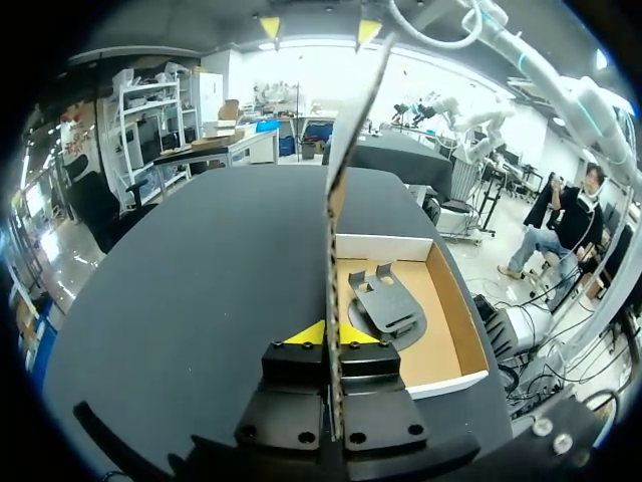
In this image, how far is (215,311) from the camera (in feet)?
0.716

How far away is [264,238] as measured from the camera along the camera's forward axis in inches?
13.24

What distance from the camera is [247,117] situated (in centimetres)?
351.6

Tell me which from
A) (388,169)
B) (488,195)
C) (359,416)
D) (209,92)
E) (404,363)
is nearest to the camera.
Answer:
(359,416)

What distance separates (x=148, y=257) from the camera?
0.280 metres

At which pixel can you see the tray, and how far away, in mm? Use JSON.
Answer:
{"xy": [453, 312], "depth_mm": 198}

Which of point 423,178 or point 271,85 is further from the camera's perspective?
point 271,85

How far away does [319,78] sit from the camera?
3377 mm

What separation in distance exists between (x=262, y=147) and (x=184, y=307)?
3.595 meters

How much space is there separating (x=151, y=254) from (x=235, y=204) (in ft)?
0.710

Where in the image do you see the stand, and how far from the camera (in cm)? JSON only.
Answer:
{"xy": [386, 302], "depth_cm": 22.6}

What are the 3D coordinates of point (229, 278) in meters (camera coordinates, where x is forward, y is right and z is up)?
(0.262, -0.137, -0.041)

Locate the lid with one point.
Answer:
[346, 151]

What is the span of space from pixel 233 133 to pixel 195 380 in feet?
4.848

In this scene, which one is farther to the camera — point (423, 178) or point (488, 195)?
point (488, 195)

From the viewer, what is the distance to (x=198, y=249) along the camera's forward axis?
306 millimetres

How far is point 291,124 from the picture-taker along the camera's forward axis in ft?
11.869

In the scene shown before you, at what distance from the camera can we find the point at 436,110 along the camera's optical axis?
3.344ft

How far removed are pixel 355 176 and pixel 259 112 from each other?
445.1 cm

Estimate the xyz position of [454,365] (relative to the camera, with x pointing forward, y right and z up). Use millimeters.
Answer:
(162, 126, -118)
